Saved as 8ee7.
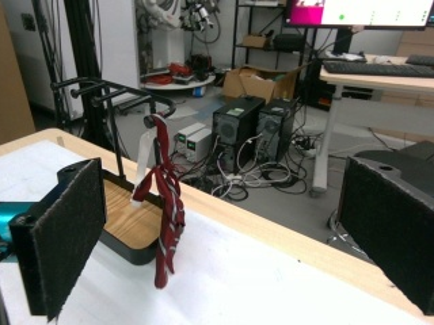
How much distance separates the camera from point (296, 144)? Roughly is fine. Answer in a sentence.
Point (296, 144) is at a depth of 83in.

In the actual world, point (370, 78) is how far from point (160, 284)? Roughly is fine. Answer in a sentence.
The real-world distance between point (370, 78) and point (160, 284) is approximately 49in.

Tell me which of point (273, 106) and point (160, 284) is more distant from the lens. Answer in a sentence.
Of point (273, 106) and point (160, 284), the more distant from the viewpoint is point (273, 106).

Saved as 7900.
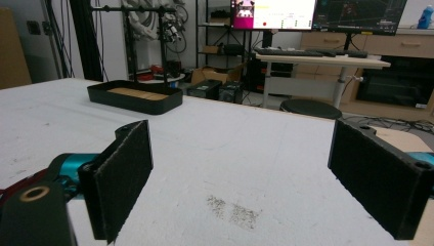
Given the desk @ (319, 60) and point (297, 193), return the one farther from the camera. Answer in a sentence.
Of the two, the desk @ (319, 60) and point (297, 193), the farther is the desk @ (319, 60).

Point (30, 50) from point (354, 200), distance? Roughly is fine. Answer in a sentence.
A straight line from point (30, 50) to point (354, 200) would be 107in long.

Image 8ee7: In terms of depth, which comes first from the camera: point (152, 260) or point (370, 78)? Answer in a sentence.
The nearer to the camera, of point (152, 260) and point (370, 78), is point (152, 260).

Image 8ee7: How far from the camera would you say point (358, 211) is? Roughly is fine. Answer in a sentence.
The depth at point (358, 211) is 4in.

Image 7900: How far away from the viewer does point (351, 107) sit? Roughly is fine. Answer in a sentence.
Seen from the camera, point (351, 107) lies at a depth of 96in.

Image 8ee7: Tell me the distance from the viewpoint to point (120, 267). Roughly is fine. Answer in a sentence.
Measured from the camera, point (120, 267) is 14in away.

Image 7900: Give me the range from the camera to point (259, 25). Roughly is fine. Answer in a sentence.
From where the picture was taken, point (259, 25) is about 66in away.

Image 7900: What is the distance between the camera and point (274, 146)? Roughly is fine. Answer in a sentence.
The camera sees point (274, 146) at a depth of 12in.

